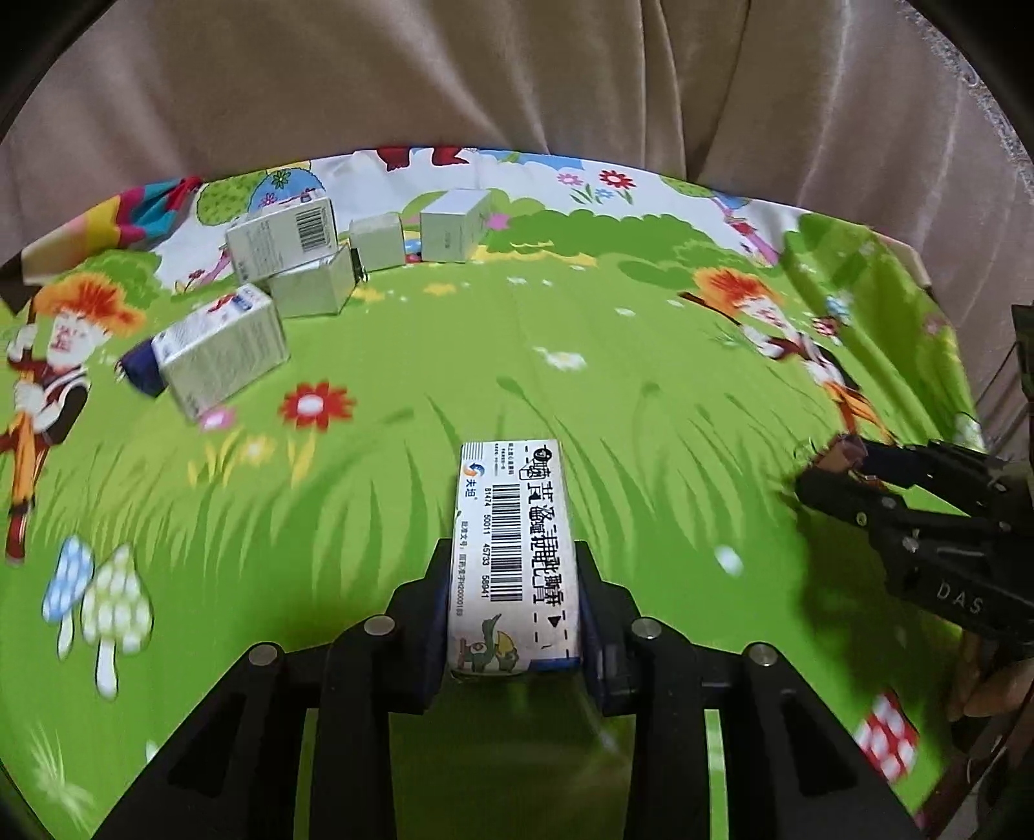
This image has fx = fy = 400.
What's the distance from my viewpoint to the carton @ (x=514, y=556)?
roughly 10.3 centimeters
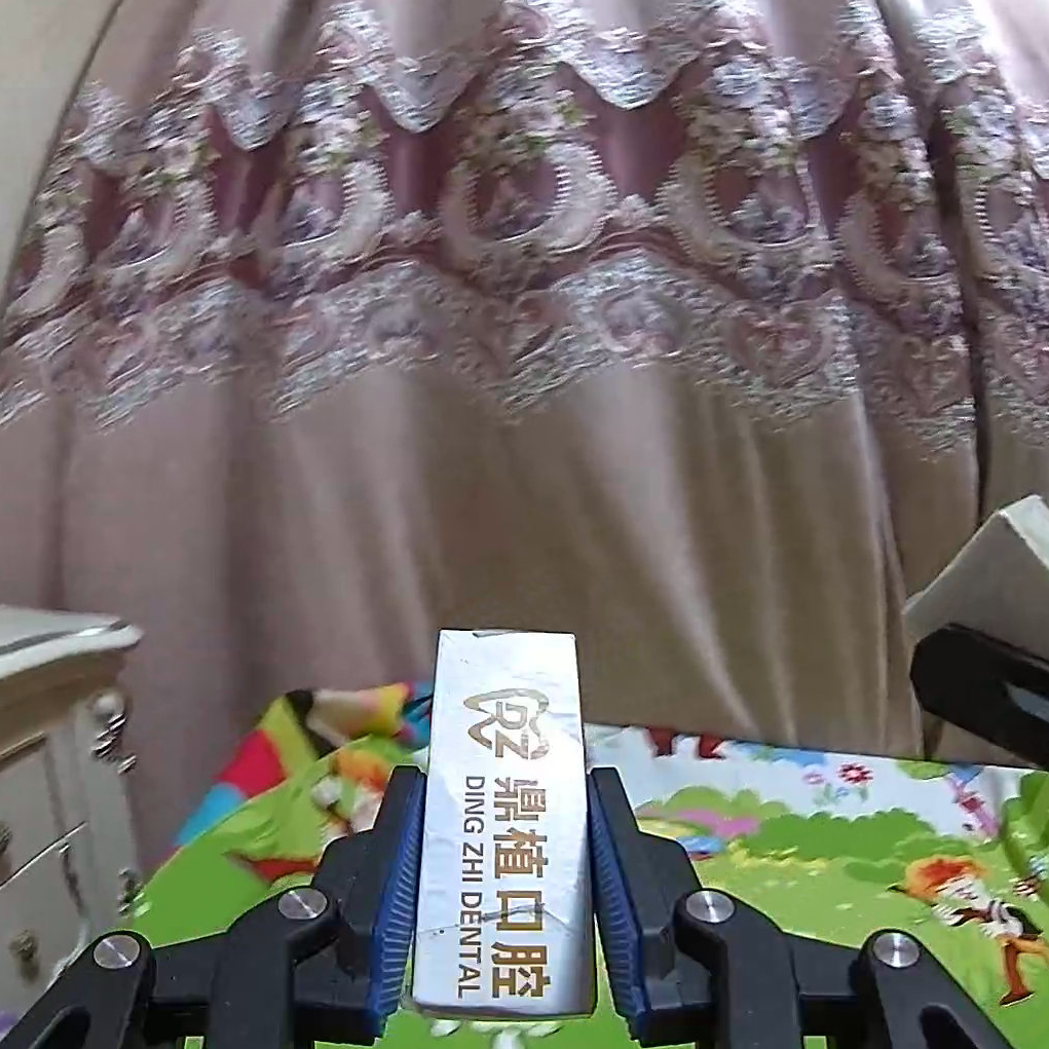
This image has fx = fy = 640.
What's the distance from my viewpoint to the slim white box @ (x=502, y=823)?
roughly 11.1 centimeters
